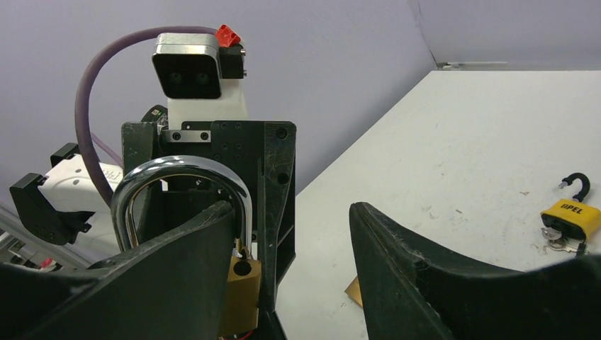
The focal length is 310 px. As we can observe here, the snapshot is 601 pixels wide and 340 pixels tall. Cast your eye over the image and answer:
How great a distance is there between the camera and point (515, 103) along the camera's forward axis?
585 mm

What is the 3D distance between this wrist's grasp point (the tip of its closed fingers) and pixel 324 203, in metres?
0.581

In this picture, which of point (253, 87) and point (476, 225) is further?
point (253, 87)

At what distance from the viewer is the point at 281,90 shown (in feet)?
2.533

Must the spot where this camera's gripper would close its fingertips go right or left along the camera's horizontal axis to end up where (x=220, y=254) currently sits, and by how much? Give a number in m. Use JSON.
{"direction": "left", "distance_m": 0.027}

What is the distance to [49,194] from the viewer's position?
37.9 cm

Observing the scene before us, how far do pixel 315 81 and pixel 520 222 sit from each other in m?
0.548

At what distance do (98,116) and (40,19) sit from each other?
19.6 centimetres

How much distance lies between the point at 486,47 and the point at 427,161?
1.160 feet

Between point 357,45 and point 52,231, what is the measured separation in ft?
2.462

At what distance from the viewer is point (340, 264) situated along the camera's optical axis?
1.835 ft

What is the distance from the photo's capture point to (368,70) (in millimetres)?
840

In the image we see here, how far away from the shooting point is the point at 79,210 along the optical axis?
16.44 inches

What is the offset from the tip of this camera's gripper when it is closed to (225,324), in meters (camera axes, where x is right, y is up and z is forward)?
(-0.033, -0.058, 0.000)

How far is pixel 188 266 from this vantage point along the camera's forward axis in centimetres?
8.6

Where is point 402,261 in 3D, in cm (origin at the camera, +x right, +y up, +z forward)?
(2.7, -2.3, 7.9)

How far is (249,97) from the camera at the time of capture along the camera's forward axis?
29.53 inches

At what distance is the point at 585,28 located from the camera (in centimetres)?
53.6

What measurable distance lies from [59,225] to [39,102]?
35.2cm

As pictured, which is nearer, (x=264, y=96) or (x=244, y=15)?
(x=244, y=15)

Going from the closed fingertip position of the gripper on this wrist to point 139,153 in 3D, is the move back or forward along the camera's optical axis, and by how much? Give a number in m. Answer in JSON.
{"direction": "forward", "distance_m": 0.052}

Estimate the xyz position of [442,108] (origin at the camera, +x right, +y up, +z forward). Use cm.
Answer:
(33.7, 14.2, 71.4)

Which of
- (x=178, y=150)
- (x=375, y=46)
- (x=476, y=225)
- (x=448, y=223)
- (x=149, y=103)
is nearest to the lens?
(x=178, y=150)

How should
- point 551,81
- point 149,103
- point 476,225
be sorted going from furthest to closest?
point 149,103
point 551,81
point 476,225

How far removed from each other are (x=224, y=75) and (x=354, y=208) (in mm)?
143

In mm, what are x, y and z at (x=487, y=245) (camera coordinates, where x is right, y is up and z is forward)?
(263, -105, 422)

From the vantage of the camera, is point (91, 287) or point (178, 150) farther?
point (178, 150)
